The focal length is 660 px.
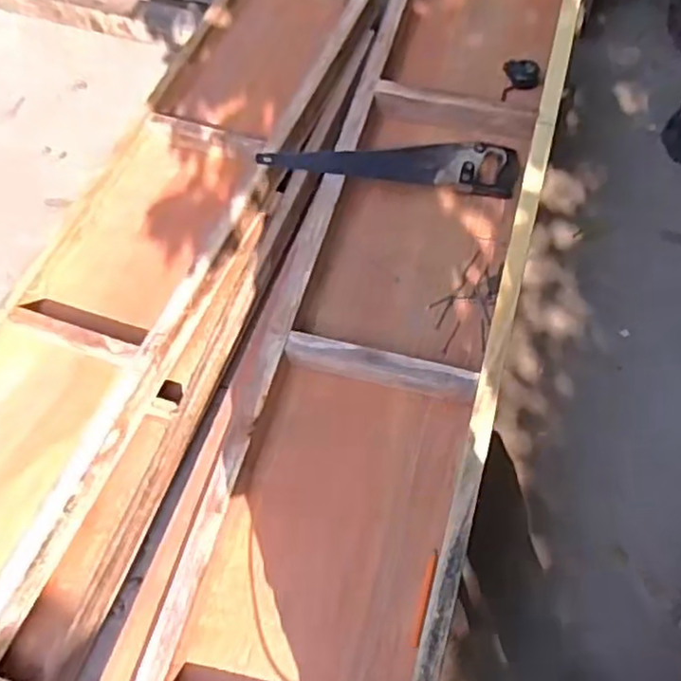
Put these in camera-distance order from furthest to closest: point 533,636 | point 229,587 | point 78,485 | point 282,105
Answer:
point 282,105, point 78,485, point 533,636, point 229,587

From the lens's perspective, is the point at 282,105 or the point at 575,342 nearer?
the point at 575,342

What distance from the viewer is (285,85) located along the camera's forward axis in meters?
1.837

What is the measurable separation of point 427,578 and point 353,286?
1.796ft

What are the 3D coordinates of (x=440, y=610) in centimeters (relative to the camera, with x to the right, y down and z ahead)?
(14.0, 37.9, 87.2)

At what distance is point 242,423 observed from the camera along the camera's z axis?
1.063 meters

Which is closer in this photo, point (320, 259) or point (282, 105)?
point (320, 259)

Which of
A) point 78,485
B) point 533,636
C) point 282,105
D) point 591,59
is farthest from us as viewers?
point 591,59

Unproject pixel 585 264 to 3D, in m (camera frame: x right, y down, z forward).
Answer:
(0.613, -0.184, 1.637)

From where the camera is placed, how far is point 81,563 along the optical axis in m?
1.334

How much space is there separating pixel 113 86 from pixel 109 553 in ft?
4.659

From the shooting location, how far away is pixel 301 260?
1220 mm

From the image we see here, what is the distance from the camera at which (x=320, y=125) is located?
1.757 metres

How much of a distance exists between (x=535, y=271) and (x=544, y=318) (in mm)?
116

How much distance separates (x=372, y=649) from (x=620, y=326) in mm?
1016

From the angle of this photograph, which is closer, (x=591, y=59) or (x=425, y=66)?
(x=425, y=66)

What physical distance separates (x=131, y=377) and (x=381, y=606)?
747mm

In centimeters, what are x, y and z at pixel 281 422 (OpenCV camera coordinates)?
(-9.5, 14.0, 109.7)

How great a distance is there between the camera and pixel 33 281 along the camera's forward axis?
1608 mm

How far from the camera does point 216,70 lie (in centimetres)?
189.6

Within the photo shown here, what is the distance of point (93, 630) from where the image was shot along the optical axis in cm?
126.2

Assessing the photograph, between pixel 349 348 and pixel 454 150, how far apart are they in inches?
18.72

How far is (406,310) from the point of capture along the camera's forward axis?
47.64 inches
